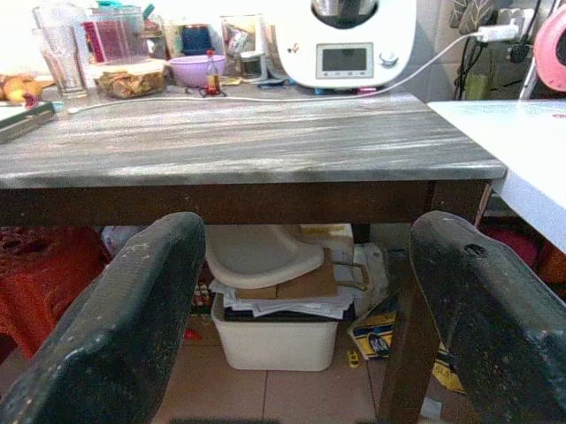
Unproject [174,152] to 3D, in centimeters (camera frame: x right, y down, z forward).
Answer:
(-14.7, -7.9, 47.2)

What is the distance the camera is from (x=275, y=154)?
45.1 cm

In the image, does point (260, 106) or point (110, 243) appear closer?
point (260, 106)

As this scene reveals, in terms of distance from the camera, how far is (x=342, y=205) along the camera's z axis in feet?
1.489

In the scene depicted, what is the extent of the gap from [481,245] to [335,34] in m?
0.768

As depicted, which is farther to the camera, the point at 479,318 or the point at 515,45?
the point at 515,45

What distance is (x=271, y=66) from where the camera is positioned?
943 mm

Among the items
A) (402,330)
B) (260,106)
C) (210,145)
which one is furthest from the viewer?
(260,106)

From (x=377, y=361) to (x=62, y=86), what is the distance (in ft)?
3.469

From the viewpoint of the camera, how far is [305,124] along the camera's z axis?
561 millimetres

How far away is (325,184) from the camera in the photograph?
17.09 inches

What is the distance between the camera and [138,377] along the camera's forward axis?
0.063 m

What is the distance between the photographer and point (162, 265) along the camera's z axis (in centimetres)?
6.9

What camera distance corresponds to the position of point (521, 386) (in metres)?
0.058

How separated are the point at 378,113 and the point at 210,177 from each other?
335 millimetres

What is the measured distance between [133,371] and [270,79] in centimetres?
92.7

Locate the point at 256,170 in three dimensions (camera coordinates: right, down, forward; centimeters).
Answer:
(-3.4, -4.8, 41.0)

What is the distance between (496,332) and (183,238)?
6.6cm

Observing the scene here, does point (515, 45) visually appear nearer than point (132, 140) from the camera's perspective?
No

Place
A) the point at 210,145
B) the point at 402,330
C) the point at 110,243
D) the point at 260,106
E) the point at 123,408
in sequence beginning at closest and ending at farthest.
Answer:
the point at 123,408 < the point at 210,145 < the point at 402,330 < the point at 260,106 < the point at 110,243

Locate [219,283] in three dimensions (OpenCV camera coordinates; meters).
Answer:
(-0.170, 0.183, 0.914)

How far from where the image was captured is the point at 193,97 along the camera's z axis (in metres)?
0.769

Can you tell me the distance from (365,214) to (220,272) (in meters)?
0.537
